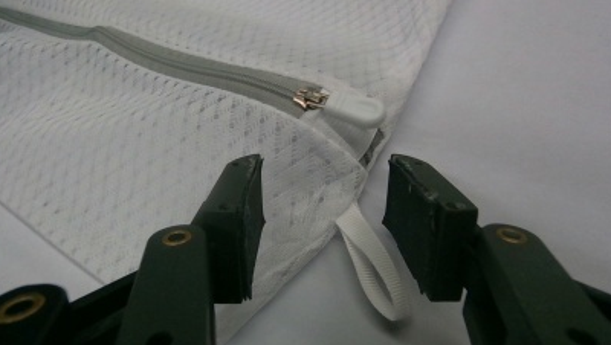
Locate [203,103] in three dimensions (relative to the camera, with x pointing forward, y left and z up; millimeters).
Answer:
(139, 42, 29)

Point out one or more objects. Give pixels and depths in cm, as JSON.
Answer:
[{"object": "smooth grey fabric zipper", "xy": [173, 60], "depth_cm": 16.5}, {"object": "small shiny metal slider", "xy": [310, 99], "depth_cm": 11.6}]

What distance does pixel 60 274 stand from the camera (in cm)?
12.1

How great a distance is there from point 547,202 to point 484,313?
59mm

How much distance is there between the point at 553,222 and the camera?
98 millimetres

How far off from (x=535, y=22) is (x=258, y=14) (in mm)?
131

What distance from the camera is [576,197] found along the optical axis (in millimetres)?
101

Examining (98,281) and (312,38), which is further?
(312,38)

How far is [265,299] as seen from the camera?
0.308ft

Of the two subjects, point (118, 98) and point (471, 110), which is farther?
point (118, 98)

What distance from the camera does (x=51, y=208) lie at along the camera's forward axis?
0.138 metres

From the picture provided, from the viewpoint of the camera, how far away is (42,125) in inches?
6.49

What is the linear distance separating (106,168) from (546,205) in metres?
0.163

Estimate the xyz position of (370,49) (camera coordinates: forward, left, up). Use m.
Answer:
(0.142, -0.028, 0.053)

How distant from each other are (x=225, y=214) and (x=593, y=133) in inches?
4.86

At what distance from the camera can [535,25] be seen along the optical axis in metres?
0.141

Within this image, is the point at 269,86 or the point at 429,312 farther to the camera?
the point at 269,86

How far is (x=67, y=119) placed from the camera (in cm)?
16.4
